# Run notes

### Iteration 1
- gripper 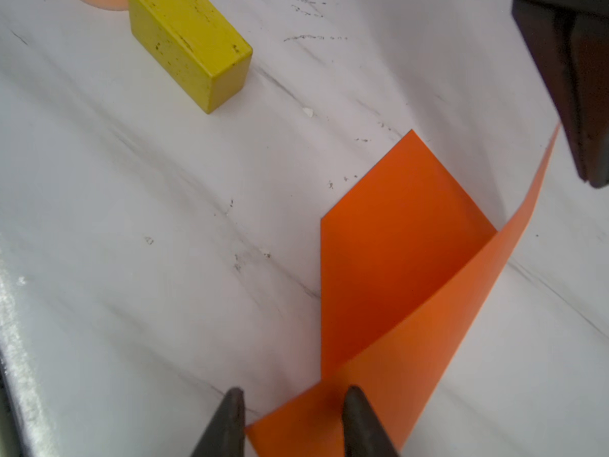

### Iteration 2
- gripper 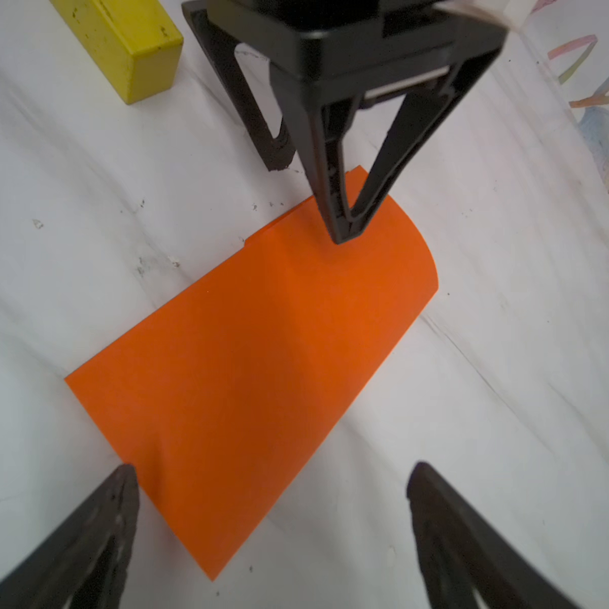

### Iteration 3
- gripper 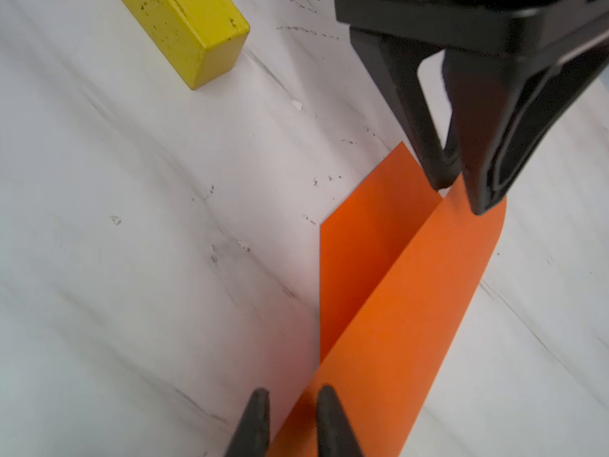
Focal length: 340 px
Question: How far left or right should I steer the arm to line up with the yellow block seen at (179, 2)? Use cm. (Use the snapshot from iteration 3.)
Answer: 4.5 cm left, more or less.

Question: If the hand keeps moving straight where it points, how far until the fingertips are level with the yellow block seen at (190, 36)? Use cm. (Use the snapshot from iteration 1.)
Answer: Estimated 11.9 cm.

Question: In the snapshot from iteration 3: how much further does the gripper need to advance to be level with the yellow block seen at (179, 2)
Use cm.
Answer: I'd say 10.7 cm.

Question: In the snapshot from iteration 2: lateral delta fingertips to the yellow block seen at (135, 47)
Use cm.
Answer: Approximately 5.6 cm left.

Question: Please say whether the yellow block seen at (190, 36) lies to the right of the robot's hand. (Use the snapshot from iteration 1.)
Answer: nope

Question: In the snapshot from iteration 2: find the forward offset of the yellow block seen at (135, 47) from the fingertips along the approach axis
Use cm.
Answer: Looks like 11.1 cm.

